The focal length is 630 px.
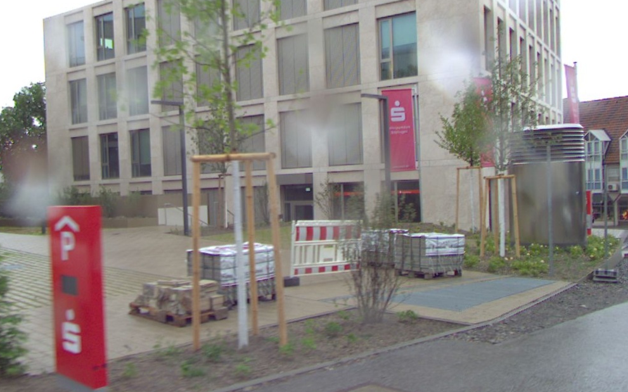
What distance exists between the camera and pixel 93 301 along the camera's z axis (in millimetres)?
9309

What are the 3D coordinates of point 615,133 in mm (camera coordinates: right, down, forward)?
(31328, -6396, 74256)

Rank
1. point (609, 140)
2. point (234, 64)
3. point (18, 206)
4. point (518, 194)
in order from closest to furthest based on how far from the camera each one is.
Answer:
point (234, 64)
point (518, 194)
point (18, 206)
point (609, 140)

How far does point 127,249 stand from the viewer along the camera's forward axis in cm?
1690

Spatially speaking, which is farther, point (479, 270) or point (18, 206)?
point (18, 206)

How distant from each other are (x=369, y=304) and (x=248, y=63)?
315 cm

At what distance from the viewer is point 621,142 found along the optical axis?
7320cm

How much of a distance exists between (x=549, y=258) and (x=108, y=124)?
3071cm

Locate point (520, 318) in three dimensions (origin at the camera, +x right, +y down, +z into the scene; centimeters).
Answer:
(252, 148, 850)

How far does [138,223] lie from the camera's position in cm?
2543

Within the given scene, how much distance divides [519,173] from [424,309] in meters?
7.85

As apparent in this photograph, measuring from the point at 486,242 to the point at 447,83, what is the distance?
1364 centimetres

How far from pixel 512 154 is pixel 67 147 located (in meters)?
32.8

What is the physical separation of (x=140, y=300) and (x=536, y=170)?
1201 centimetres

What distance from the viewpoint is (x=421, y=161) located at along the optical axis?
30.2 meters

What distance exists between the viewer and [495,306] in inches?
362

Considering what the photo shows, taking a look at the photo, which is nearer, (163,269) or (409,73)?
(163,269)

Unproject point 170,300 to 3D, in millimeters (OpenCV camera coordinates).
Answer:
(-1850, 1297, 7906)

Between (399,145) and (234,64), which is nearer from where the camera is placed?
(234,64)

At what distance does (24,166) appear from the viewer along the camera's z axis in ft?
223

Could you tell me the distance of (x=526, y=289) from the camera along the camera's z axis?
11207 millimetres

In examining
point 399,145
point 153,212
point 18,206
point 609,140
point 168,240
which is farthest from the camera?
point 609,140

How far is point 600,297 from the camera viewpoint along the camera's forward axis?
35.3 ft
